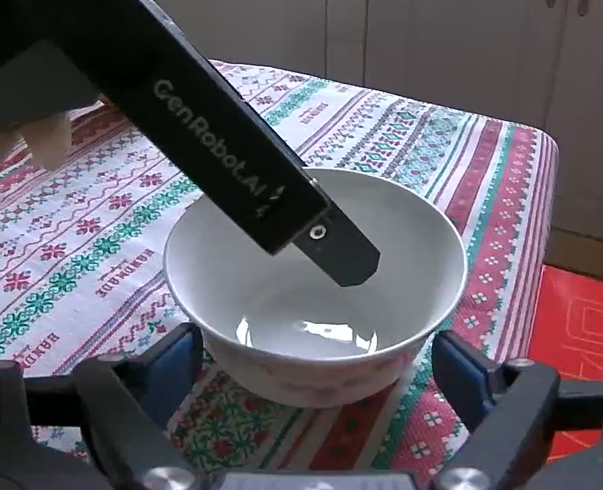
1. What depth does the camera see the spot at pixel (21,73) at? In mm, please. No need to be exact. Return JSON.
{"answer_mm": 117}
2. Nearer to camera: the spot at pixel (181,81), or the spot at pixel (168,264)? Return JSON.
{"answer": "spot at pixel (181,81)"}
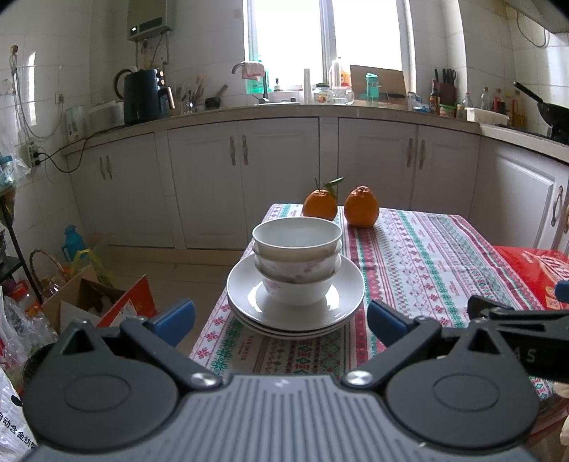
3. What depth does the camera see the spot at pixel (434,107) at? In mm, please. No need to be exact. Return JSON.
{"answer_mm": 1263}
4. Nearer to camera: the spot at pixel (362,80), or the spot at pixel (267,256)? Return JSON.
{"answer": "spot at pixel (267,256)"}
